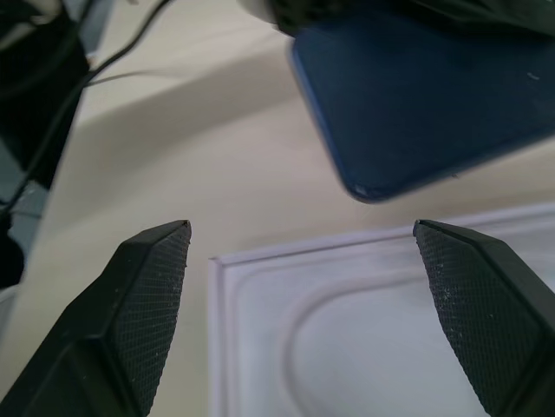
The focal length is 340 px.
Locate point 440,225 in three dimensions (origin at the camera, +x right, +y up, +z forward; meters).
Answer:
(0.045, -0.005, 0.092)

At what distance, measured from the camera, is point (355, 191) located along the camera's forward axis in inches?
4.17

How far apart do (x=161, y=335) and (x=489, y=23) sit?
0.128 m

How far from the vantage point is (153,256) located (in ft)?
0.239

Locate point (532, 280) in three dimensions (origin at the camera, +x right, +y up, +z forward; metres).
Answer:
(0.050, -0.014, 0.065)

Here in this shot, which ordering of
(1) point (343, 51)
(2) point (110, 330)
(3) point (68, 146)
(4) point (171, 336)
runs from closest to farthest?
(2) point (110, 330) → (4) point (171, 336) → (1) point (343, 51) → (3) point (68, 146)

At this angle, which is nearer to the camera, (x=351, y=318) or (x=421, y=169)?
(x=421, y=169)

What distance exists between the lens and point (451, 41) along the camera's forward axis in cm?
11.0

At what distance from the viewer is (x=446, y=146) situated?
102mm

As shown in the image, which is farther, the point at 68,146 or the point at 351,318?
the point at 68,146

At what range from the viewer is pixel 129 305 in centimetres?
6.1

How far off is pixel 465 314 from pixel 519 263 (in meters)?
0.016

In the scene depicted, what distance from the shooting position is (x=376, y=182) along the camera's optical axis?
0.104m

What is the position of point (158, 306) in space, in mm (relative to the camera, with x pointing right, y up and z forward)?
(-25, -21, 74)

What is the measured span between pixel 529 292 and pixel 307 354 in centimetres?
9.5

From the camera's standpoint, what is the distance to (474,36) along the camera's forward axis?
0.353 feet

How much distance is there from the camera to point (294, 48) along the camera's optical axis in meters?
0.129

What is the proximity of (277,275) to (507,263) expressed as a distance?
0.102 m

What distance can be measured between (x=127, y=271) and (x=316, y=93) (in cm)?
8.8

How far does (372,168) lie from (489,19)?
0.188 feet

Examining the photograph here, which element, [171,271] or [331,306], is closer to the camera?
[171,271]

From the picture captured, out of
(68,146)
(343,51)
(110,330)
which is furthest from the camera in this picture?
(68,146)

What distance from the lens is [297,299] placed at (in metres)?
0.151
